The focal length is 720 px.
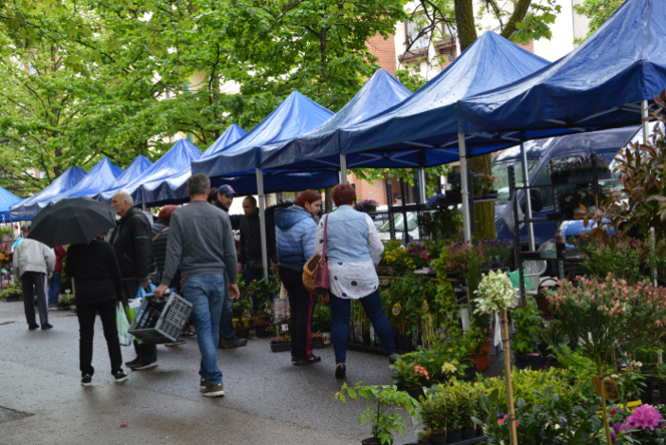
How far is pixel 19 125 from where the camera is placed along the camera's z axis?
26034 mm

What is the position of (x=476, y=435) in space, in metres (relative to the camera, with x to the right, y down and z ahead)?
(0.98, 1.46, 4.91)

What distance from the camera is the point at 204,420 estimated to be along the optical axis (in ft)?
20.2

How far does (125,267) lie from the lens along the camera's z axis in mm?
8582

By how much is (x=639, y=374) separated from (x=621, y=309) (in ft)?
1.81

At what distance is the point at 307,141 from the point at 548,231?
5709 mm

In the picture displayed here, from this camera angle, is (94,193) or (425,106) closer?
(425,106)

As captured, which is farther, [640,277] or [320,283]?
[320,283]

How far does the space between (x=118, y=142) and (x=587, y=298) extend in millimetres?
19919

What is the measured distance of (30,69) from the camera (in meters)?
35.1

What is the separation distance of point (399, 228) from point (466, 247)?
9.15 metres

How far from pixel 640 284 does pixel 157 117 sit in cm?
1822

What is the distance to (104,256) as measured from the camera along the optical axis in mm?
7853

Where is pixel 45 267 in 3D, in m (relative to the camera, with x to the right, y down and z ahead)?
(-5.52, 0.86, 13.88)

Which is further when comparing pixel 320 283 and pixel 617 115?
pixel 617 115

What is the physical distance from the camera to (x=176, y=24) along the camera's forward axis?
69.2 feet

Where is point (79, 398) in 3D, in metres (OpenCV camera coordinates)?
(-2.60, 1.80, 7.37)

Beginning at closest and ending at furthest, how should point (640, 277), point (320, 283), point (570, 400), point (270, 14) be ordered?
1. point (570, 400)
2. point (640, 277)
3. point (320, 283)
4. point (270, 14)

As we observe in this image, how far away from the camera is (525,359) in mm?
6756

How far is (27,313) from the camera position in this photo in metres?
13.7

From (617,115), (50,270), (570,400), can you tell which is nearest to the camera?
(570,400)

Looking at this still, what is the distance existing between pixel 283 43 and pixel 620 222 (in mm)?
15450

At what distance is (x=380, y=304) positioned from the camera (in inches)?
286
